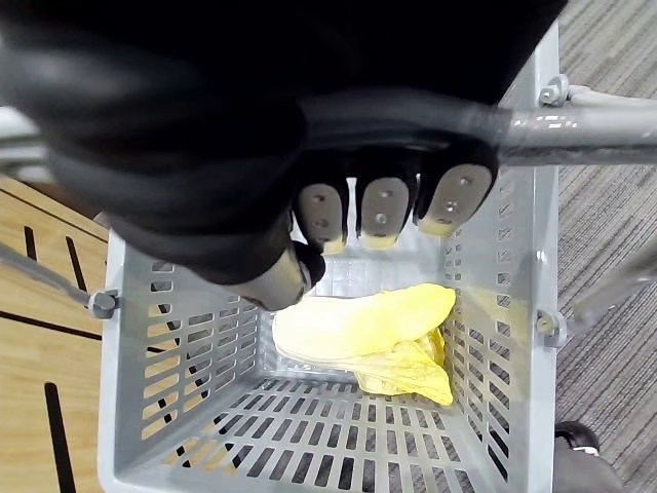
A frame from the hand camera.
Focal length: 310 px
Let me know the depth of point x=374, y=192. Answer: 8.3 cm.
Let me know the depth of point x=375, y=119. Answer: 6.3 cm.
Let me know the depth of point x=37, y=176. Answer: 7.7 cm.
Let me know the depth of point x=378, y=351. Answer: 31.9 cm.
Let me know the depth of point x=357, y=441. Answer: 25.9 cm.
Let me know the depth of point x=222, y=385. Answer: 30.9 cm.
